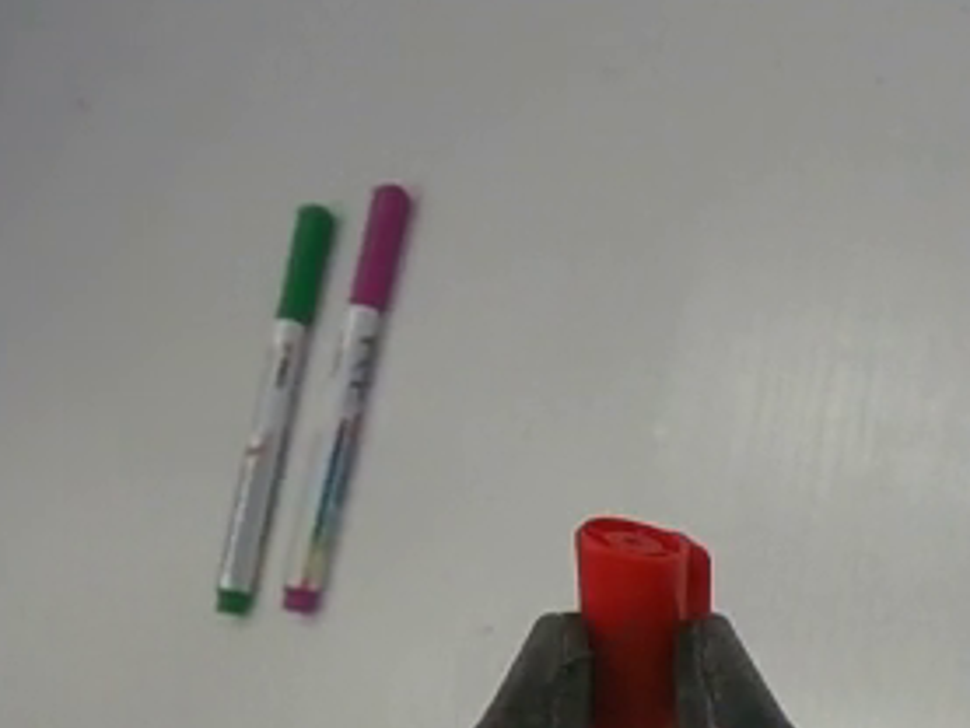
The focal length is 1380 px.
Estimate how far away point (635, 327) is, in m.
0.383
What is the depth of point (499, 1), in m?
0.456
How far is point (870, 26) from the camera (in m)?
0.363
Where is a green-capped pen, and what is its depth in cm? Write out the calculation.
Pixel: (316, 225)
Opposite edges: (230, 610), (319, 206)
Span in pixels = sqrt((319 - 230)**2 + (610 - 206)**2) = 414 px
Real span ~ 14.0 cm
Distance from the camera = focal length * real span / span in pixels = 1380 * 14.0 / 414 = 46.7 cm
